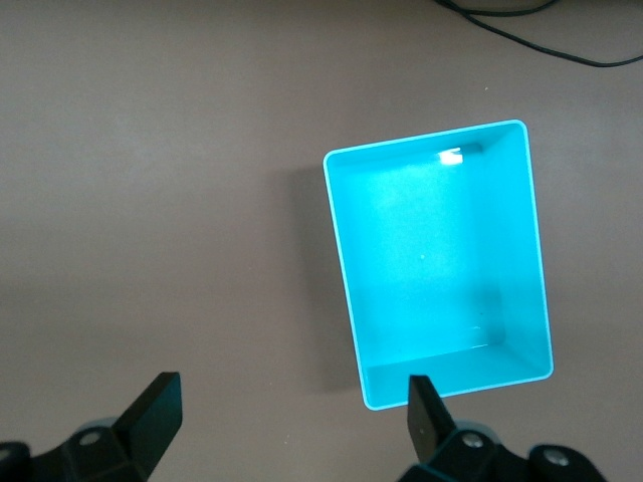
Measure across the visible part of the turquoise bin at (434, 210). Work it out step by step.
True size ~ 25.3 cm
Edge pixels: (344, 281), (539, 248)
Apparent size = sqrt((539 - 344)**2 + (281 - 248)**2) = 198 px
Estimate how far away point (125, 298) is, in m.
0.56
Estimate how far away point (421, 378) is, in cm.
14.2
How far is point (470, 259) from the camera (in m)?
0.56
